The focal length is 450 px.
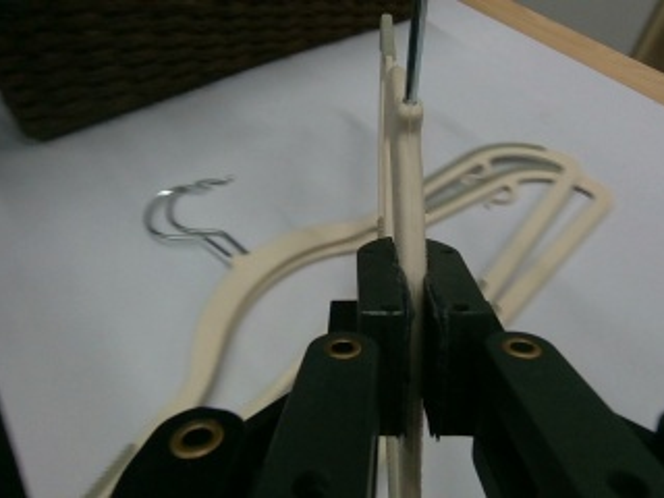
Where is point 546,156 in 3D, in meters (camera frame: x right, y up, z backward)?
(0.158, 0.068, -0.319)

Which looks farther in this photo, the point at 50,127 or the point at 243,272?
the point at 50,127

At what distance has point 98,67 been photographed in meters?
0.321

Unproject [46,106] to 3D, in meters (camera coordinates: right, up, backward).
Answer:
(-0.193, 0.097, -0.318)

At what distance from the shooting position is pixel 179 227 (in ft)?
0.937

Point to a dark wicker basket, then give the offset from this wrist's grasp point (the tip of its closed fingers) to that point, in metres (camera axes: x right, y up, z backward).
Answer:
(133, 63), offset (-0.158, 0.139, -0.219)

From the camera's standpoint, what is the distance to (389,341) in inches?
3.10

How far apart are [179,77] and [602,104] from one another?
346 mm

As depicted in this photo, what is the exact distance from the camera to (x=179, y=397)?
0.218 m

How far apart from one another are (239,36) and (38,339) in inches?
10.23

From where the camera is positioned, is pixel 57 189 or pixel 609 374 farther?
pixel 57 189

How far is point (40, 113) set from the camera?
12.53 inches

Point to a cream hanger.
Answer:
(405, 208)

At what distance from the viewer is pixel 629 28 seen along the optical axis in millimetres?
1214

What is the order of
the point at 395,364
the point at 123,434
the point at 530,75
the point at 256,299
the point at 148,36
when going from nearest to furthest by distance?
the point at 395,364, the point at 123,434, the point at 256,299, the point at 148,36, the point at 530,75

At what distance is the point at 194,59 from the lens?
1.164 ft

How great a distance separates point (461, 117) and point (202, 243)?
0.222m

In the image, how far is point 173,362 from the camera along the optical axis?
230mm

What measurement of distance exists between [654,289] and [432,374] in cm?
23.9
